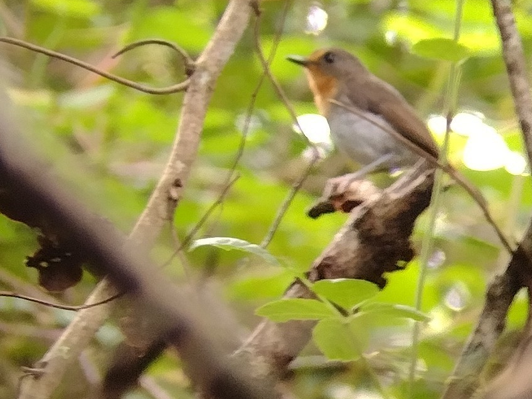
- How wide does the hand have to open to take the bare branch stub? Report lengths in millimeters.
- 42 millimetres.
- How far is the bare branch stub located at column 347, row 259 away from the slender stem located at column 450, row 113? Report lengths in millimeters.
- 112 millimetres.
